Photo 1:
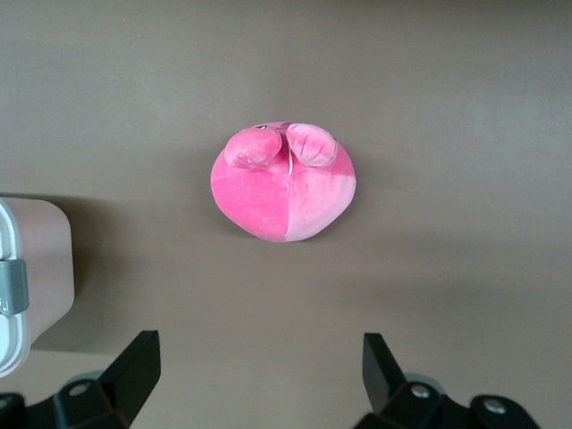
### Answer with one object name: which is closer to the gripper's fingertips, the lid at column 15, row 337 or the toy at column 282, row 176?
toy

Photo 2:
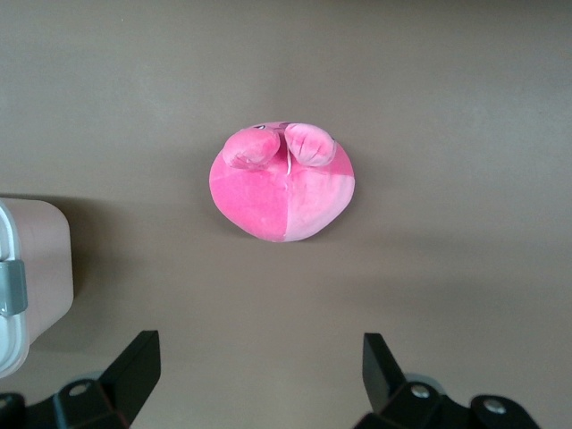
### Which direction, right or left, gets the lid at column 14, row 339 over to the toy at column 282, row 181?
right

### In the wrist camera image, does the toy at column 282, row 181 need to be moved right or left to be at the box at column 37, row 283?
left

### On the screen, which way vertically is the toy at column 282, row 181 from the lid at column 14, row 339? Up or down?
up

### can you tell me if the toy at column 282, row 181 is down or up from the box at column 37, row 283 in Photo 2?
up

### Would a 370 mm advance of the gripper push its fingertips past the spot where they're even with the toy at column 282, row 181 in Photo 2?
yes

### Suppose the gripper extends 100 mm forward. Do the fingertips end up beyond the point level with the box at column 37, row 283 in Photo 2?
no

